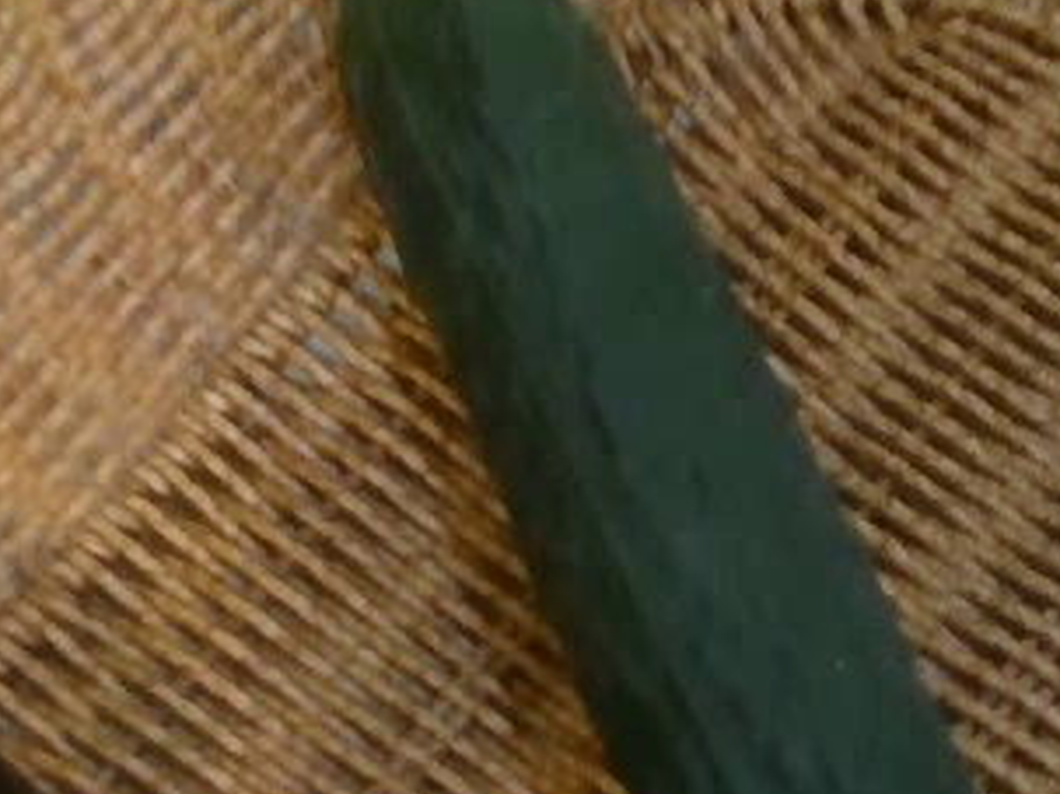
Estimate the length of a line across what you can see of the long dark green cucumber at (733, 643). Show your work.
Physical size ≈ 3.6 cm
Endpoints: (594, 712), (873, 575)
Apparent size = √((873 - 594)² + (712 - 575)²) = 311 px
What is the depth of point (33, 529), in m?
0.30
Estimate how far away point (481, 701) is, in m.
0.29
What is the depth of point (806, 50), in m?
0.33
